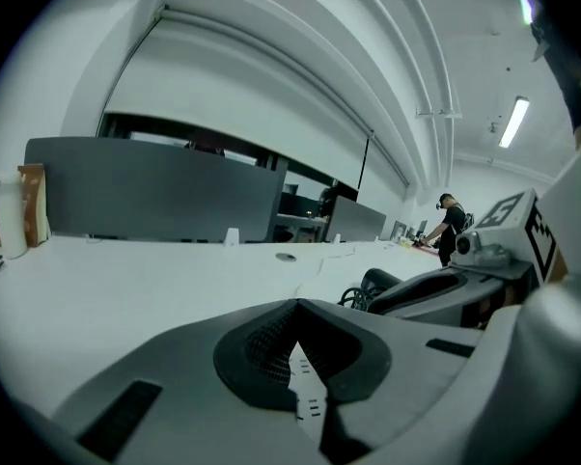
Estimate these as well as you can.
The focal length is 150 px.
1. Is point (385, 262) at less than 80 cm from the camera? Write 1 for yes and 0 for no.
1
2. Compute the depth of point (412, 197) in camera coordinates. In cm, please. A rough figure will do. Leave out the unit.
216
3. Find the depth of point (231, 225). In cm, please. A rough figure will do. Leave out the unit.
42
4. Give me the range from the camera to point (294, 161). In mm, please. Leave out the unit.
822
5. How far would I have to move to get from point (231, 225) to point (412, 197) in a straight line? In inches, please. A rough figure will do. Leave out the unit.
120
